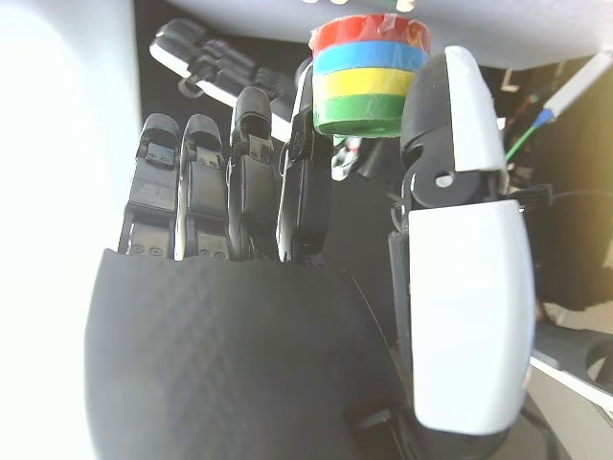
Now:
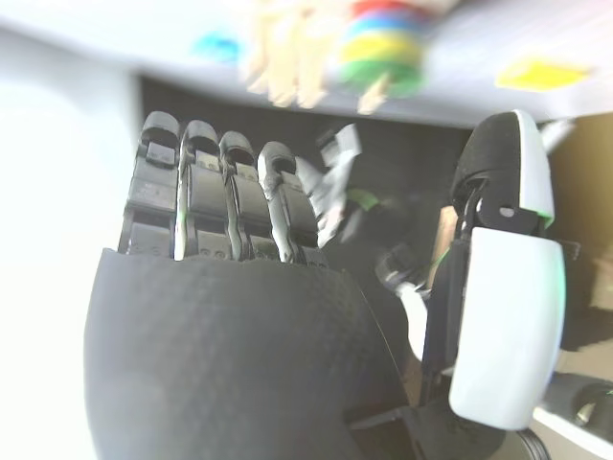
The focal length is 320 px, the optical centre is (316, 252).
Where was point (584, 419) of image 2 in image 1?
[594, 375]
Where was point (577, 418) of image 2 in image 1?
[587, 374]
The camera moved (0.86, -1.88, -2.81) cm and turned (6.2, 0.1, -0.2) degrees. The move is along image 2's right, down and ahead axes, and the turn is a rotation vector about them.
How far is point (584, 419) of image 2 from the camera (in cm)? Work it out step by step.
In image 1: (594, 375)
Lens distortion: too large to triangulate
Depth by eye ≈ 43.2 cm
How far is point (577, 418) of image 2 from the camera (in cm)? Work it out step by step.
In image 1: (587, 374)
Lens distortion: too large to triangulate
Depth by eye ≈ 43.5 cm
